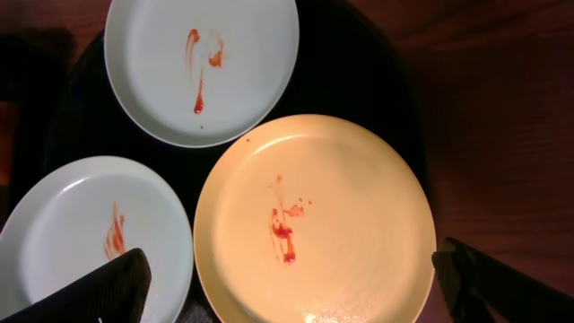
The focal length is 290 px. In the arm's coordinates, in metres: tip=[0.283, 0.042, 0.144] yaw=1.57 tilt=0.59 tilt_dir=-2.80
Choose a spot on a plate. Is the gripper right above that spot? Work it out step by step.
Plate: pixel (316, 241)
Going straight down, the gripper lands at: (323, 226)
Offset right in the image ≈ -0.006 m
Offset up in the image ≈ -0.013 m
Image right, in the arm's axes = (cos(yaw), sin(yaw)) = (cos(1.57), sin(1.57)) = (0.001, 1.000)
Image up, in the arm's axes = (-sin(yaw), cos(yaw)) = (-1.000, 0.001)
Move = offset right * image right + offset up * image up = -0.006 * (0.001, 1.000) + (-0.013) * (-1.000, 0.001) = (0.013, -0.006) m
Target = tip + move = (0.283, 0.042) + (0.013, -0.006) = (0.296, 0.036) m
Distance to move = sqrt(0.013^2 + (-0.006)^2) = 0.014 m
Lined up (within 0.02 m)? 0.014 < 0.02, so yes
